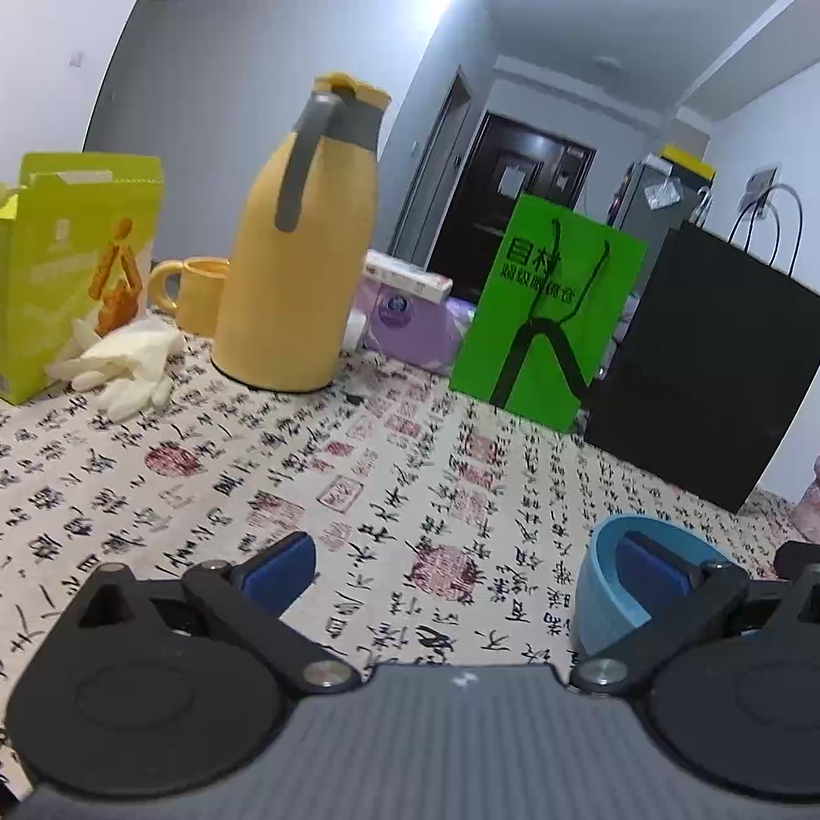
What's the depth of the green paper bag near 562,277 in this frame, in cm? 57.8 cm
Give the depth of the blue bowl near 607,613 relative to the camera. I need it in cm. 23.5 cm
With the gripper opened to 40 cm, will the green paper bag near 562,277 fit between the fingers? Yes
Which sits in front relative to the camera, the yellow thermos jug or the black bag near 716,363? The yellow thermos jug
